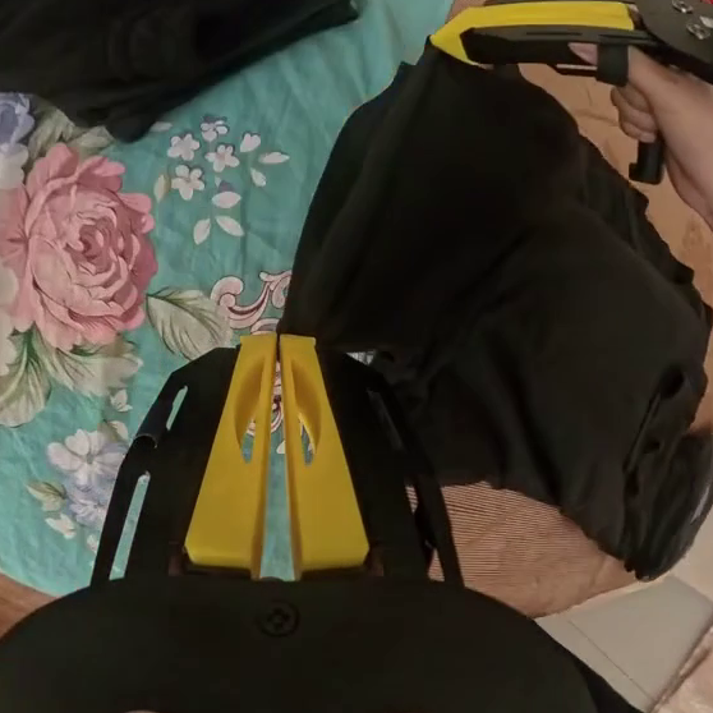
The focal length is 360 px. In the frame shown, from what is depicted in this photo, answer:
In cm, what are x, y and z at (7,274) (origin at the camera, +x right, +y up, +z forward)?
(-23.7, 5.7, 16.6)

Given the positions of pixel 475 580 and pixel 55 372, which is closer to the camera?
pixel 55 372

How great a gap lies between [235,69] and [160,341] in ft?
0.692

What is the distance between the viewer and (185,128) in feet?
0.668

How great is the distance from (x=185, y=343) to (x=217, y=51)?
0.651ft

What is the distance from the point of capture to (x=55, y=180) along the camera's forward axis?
0.565ft

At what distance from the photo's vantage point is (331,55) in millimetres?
230

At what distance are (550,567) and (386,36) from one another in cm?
61.0

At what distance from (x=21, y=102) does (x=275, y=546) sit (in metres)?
0.402

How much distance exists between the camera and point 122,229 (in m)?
0.197

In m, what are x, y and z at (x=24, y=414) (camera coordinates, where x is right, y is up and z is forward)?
(-0.233, -0.045, 0.183)

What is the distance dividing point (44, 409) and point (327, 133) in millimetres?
291

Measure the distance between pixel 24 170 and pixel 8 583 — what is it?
366 mm

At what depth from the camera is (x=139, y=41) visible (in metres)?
0.126

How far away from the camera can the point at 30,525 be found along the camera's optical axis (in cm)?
18.8

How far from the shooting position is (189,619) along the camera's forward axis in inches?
1.71

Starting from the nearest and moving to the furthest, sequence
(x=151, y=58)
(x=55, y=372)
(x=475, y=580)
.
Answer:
1. (x=151, y=58)
2. (x=55, y=372)
3. (x=475, y=580)

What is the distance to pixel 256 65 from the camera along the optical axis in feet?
0.699

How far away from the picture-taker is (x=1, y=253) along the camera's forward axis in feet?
0.523

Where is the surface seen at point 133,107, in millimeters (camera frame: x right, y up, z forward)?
(-133, 158, 163)

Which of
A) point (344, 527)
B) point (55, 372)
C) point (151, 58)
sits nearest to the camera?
point (344, 527)

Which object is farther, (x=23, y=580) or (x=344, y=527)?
(x=23, y=580)

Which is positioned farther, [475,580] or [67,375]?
[475,580]
